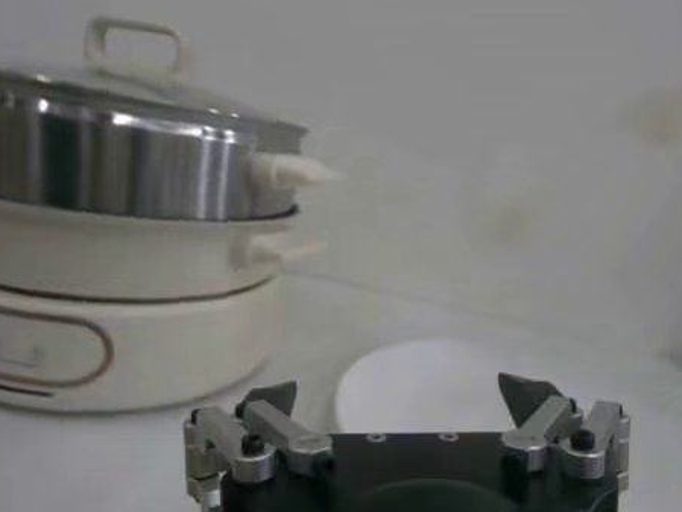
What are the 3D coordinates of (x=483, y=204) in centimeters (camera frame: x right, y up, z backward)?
(20.5, 7.4, -70.5)

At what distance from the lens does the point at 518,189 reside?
2.269 ft

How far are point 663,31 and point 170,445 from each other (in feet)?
2.40

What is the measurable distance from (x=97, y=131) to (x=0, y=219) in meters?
0.08

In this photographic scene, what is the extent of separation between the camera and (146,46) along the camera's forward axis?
78.1 cm

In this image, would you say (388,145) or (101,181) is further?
(388,145)

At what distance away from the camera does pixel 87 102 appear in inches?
11.94

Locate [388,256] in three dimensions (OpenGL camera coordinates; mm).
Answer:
(72, 0, -744)

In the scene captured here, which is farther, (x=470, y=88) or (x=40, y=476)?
(x=470, y=88)

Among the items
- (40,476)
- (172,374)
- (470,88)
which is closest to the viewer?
(40,476)

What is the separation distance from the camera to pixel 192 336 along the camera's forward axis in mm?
375

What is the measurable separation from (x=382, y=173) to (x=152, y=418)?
469mm

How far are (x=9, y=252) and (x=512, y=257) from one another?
597 millimetres

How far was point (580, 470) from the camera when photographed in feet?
0.46

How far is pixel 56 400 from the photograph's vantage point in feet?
1.17

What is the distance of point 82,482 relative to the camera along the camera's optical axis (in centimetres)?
30.7

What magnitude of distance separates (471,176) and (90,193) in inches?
20.44

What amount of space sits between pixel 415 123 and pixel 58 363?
1.754 feet

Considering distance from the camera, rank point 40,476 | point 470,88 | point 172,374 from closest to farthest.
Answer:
point 40,476 < point 172,374 < point 470,88

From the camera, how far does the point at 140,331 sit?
35.2 cm

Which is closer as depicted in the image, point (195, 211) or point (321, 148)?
point (195, 211)

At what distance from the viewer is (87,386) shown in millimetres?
353

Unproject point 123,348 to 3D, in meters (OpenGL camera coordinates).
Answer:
(-0.148, -0.064, -0.351)
